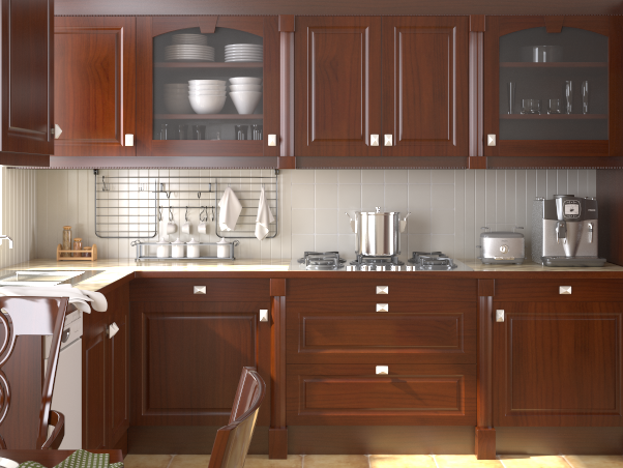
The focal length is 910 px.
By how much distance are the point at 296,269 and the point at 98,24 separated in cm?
141

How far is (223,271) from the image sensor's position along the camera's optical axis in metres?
3.97

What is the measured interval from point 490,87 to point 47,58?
1.93 meters

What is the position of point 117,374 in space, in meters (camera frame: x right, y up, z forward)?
(-0.80, -0.57, 3.80)

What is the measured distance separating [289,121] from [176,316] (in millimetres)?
989

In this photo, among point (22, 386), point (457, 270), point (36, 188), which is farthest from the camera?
point (36, 188)

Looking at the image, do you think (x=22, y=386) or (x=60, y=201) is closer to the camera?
(x=22, y=386)

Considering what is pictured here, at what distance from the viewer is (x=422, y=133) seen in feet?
13.4

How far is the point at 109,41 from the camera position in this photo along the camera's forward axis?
4.07 meters

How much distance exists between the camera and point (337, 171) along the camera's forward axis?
4557 millimetres

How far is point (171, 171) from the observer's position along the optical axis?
4.56 m

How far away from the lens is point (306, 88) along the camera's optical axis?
13.4 feet

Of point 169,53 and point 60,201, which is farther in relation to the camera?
point 60,201

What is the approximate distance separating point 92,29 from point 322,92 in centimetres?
107

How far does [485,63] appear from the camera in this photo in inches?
160

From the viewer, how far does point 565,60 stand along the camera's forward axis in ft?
13.3

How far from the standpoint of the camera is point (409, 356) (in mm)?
4025

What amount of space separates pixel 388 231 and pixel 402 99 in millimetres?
602

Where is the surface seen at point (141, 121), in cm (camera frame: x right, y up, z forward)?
(-76, 50, 409)

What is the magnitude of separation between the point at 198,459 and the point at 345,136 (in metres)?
1.55

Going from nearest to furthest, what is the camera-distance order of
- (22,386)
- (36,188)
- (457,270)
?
(22,386)
(457,270)
(36,188)

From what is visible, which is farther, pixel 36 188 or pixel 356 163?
pixel 36 188

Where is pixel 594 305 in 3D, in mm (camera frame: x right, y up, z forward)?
(1231, -311, 4002)
